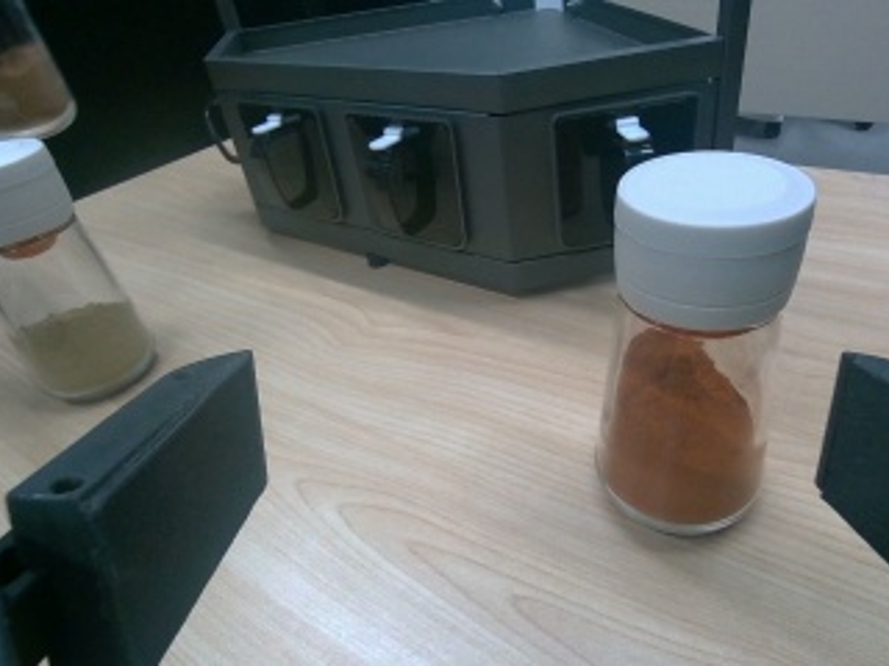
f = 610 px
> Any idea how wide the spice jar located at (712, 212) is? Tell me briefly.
Around 0.048 m across.
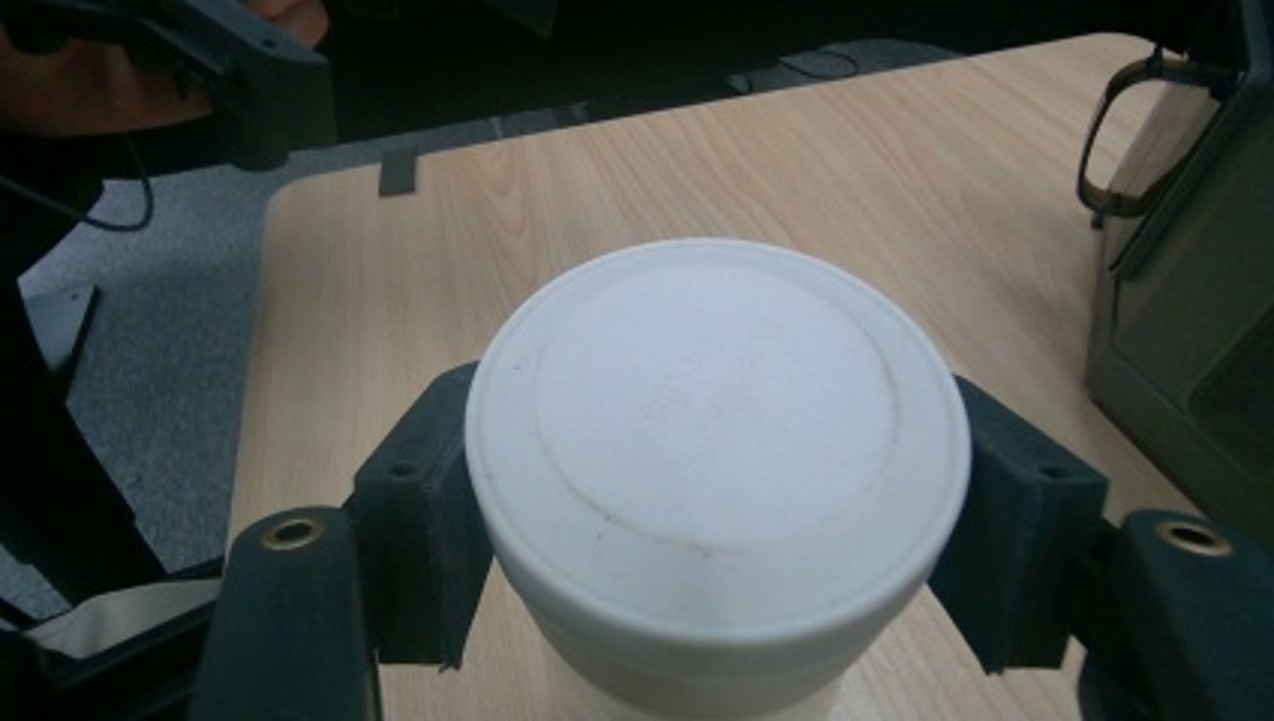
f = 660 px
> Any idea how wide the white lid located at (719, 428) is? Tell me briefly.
Around 0.056 m across.
